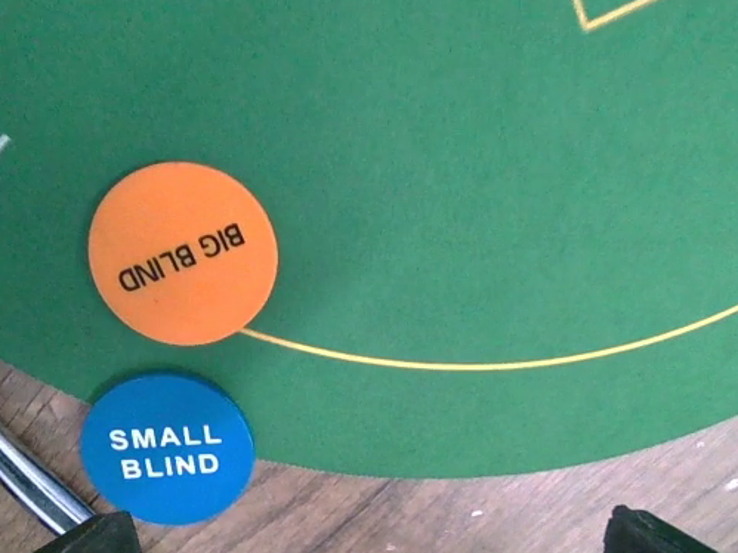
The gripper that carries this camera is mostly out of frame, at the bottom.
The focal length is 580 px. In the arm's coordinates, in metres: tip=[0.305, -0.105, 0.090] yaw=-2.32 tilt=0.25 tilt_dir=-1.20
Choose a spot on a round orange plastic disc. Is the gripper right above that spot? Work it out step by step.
Round orange plastic disc: pixel (182, 241)
Going straight down, the gripper lands at: (341, 397)
Offset right in the image ≈ -0.041 m
Offset up in the image ≈ 0.047 m
Image right, in the arm's axes = (cos(yaw), sin(yaw)) = (cos(-2.32), sin(-2.32)) = (-0.681, -0.732)
Image up, in the arm's axes = (-sin(yaw), cos(yaw)) = (0.732, -0.681)
Move = offset right × image right + offset up × image up = -0.041 × (-0.681, -0.732) + 0.047 × (0.732, -0.681) = (0.062, -0.002) m
New position = tip + move = (0.305, -0.105) + (0.062, -0.002) = (0.367, -0.107) m
Length of the move = √(0.062² + (-0.002)²) = 0.062 m
Lined up (within 0.02 m)? 0.062 ≥ 0.02, so no
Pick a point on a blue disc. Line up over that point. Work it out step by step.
Blue disc: pixel (166, 444)
Going straight down, the gripper lands at: (341, 397)
Offset right in the image ≈ -0.051 m
Offset up in the image ≈ -0.010 m
Image right, in the arm's axes = (cos(yaw), sin(yaw)) = (cos(-2.32), sin(-2.32)) = (-0.681, -0.732)
Image up, in the arm's axes = (-sin(yaw), cos(yaw)) = (0.732, -0.681)
Move = offset right × image right + offset up × image up = -0.051 × (-0.681, -0.732) + (-0.010) × (0.732, -0.681) = (0.027, 0.044) m
New position = tip + move = (0.305, -0.105) + (0.027, 0.044) = (0.332, -0.061) m
Length of the move = √(0.027² + 0.044²) = 0.052 m
Lined up before the move (within 0.02 m)? 0.052 ≥ 0.02, so no
